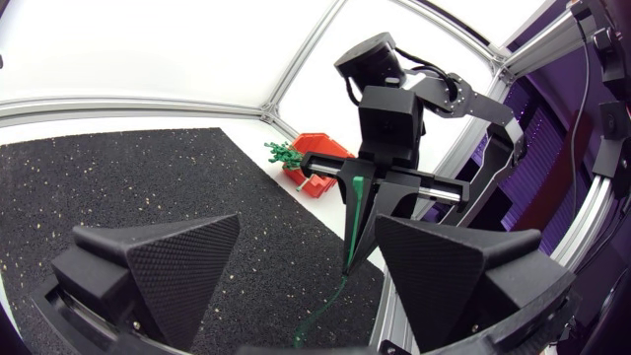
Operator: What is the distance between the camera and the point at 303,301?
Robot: 0.290 m
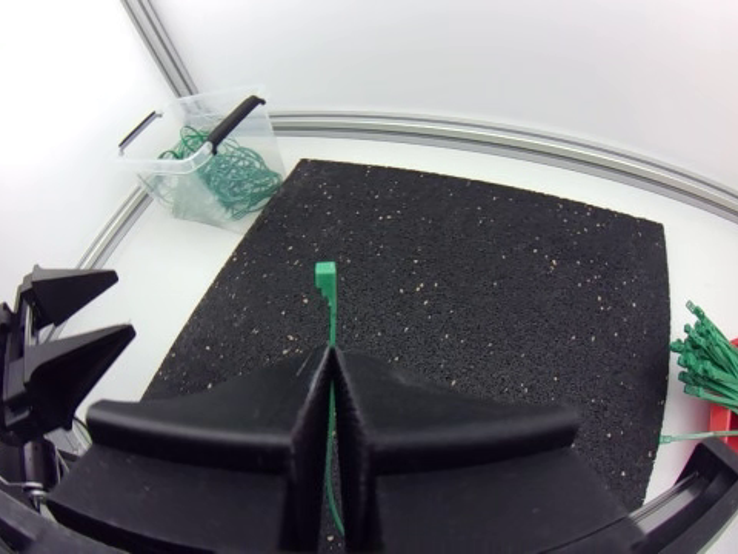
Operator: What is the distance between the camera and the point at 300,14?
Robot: 0.460 m
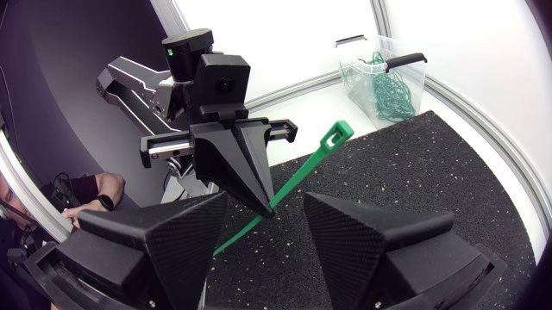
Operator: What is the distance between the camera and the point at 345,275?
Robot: 0.063 m
